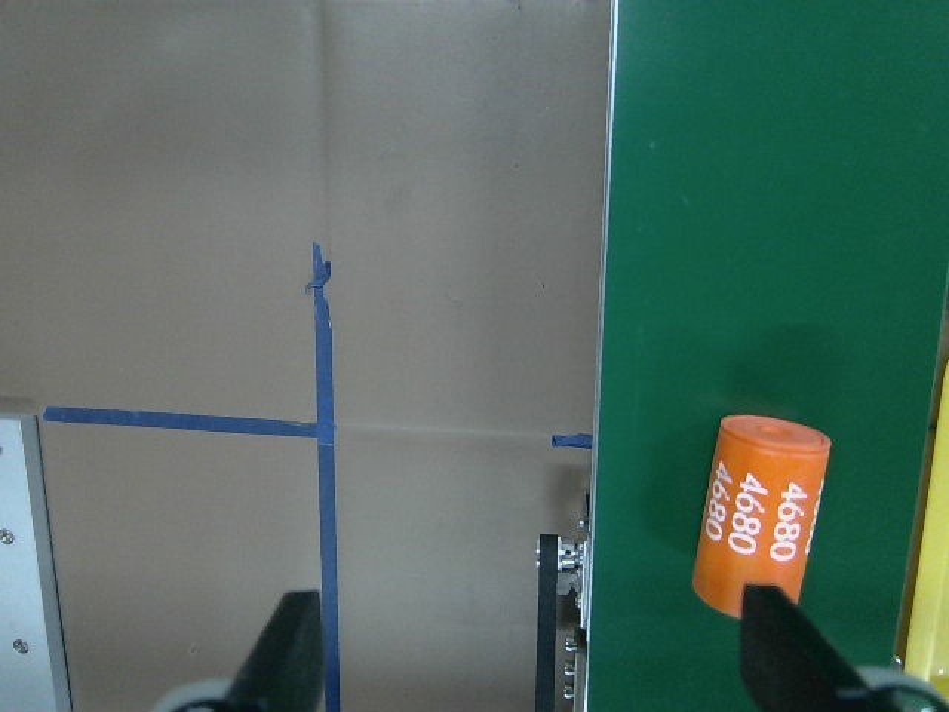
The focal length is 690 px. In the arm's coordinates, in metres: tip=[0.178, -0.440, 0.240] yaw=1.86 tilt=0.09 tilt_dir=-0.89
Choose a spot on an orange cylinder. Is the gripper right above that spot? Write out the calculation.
Orange cylinder: at (768, 466)
Where the gripper would land: (534, 393)
Error right in the image ≈ 0.097 m
Error up in the image ≈ -0.008 m
Image right, in the arm's axes = (cos(yaw), sin(yaw)) = (cos(1.86), sin(1.86)) = (-0.285, 0.958)
Image up, in the arm's axes = (-sin(yaw), cos(yaw)) = (-0.958, -0.285)
Move = error right * image right + error up * image up = 0.097 * (-0.285, 0.958) + (-0.008) * (-0.958, -0.285) = (-0.020, 0.095) m
Target = tip + move = (0.178, -0.440) + (-0.020, 0.095) = (0.158, -0.345) m
Distance to move = sqrt((-0.020)^2 + 0.095^2) = 0.097 m
Lined up (within 0.02 m)? 0.097 >= 0.02, so no
